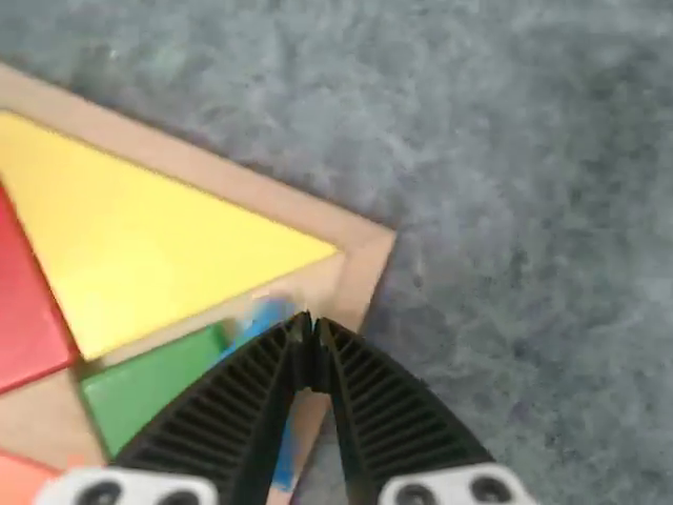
**Question:** Give me the range from the camera to the yellow triangle at 159,258. (in cm) Digits only.
**Answer:** 12.1

**Question:** The spot at pixel 288,92 is how far from the camera? (in cm) Digits only.
**Answer:** 12.9

**Question:** From this vantage point, how far off is the spot at pixel 73,260? (in cm) Digits only.
**Answer:** 12.0

**Question:** Distance of the spot at pixel 258,195 from the lens? (in cm) Digits only.
**Answer:** 12.3

**Question:** Tell me how far it is between the spot at pixel 73,260 and the yellow triangle at 159,258. (in cm) Digits only.
**Answer:** 2.1

**Question:** What's the distance to the spot at pixel 551,115 from the camera position? (in cm) Digits only.
**Answer:** 13.4

**Question:** Along the viewing direction, how far away is the spot at pixel 89,251? (in cm) Digits only.
**Answer:** 12.0

